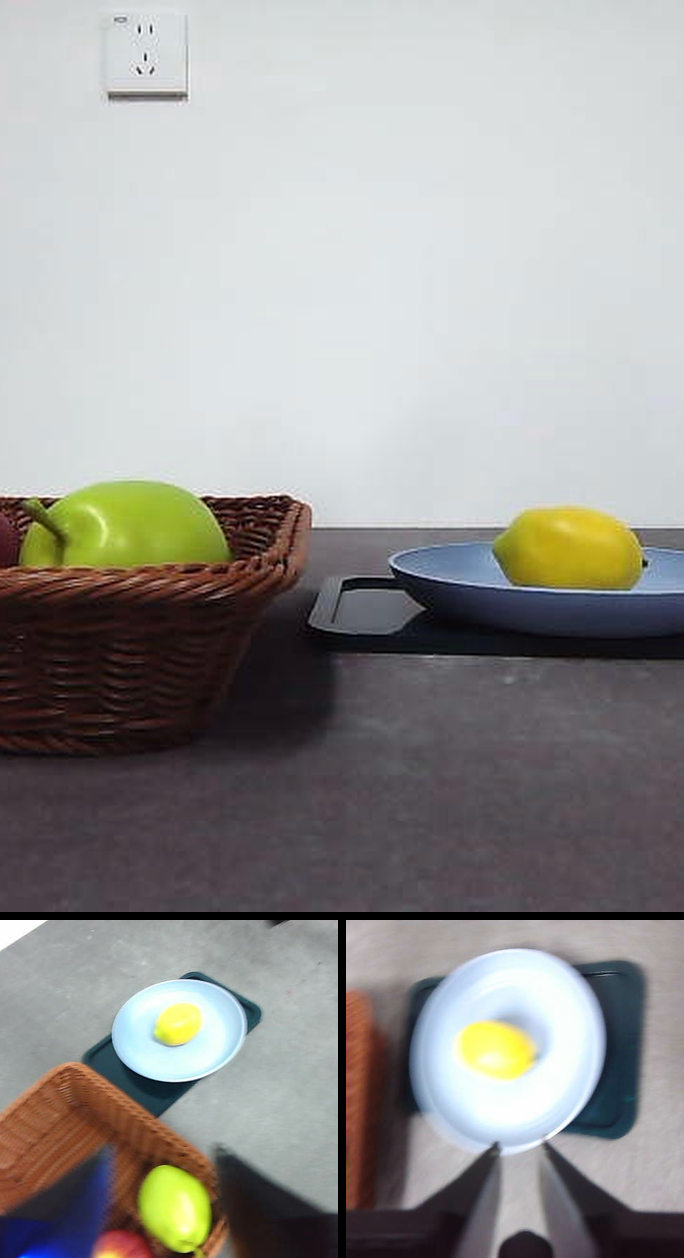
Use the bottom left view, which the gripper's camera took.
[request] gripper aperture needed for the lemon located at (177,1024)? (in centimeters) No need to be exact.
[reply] 6
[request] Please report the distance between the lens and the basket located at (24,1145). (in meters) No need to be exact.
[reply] 0.43
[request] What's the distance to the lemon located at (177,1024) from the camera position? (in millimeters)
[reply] 461
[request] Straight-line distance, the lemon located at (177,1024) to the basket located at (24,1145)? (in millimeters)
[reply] 270
